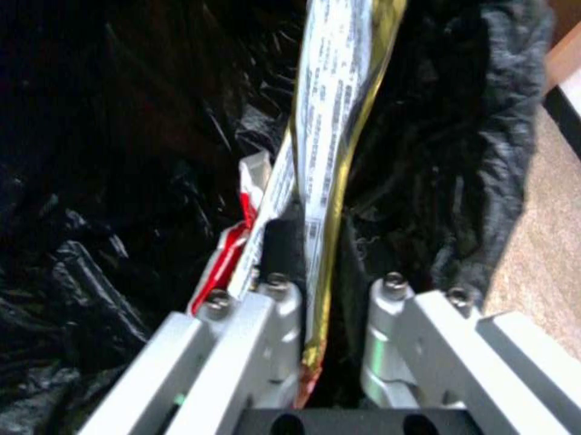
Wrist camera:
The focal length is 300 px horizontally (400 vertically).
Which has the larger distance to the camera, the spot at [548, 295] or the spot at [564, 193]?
spot at [564, 193]
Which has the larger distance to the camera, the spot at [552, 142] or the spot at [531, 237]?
spot at [552, 142]
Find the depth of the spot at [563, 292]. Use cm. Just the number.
67.4
